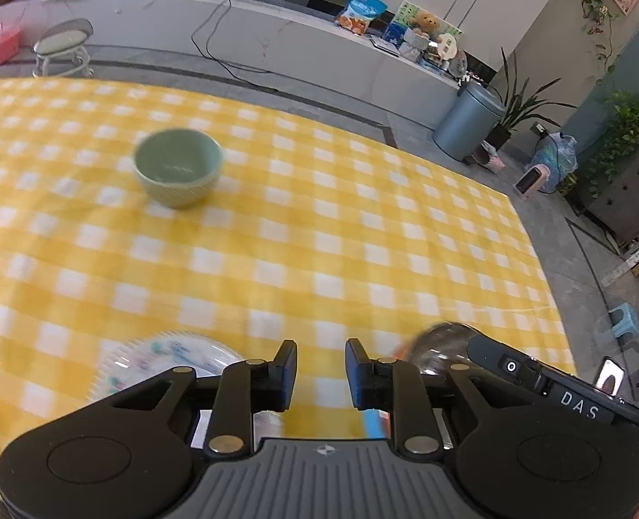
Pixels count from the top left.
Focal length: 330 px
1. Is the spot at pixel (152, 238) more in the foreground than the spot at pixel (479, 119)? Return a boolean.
True
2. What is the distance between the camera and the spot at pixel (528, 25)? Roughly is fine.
About 4 feet.
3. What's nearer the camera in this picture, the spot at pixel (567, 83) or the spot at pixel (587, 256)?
The spot at pixel (567, 83).
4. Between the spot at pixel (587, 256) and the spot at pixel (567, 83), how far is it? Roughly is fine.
About 4 feet.
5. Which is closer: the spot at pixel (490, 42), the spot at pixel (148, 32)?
The spot at pixel (148, 32).
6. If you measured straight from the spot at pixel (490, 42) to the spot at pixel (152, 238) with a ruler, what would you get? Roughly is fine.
About 7 feet.
